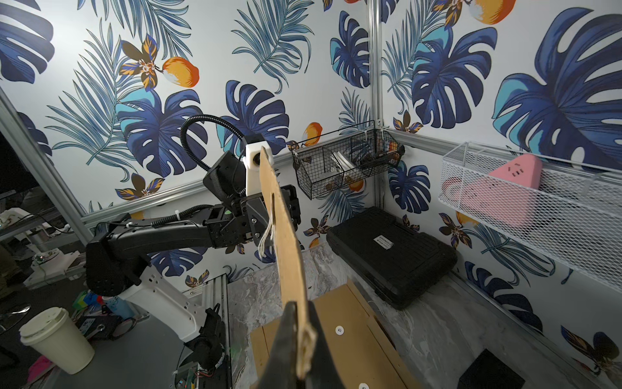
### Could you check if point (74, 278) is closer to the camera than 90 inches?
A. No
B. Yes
B

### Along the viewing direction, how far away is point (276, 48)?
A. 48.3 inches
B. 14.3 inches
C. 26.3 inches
C

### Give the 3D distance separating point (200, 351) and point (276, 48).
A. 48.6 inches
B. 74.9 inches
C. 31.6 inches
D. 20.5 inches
C

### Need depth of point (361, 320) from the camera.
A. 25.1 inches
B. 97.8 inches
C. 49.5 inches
A

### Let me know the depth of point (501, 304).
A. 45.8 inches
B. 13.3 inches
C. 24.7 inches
C

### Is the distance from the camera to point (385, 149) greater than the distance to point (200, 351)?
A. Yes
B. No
A

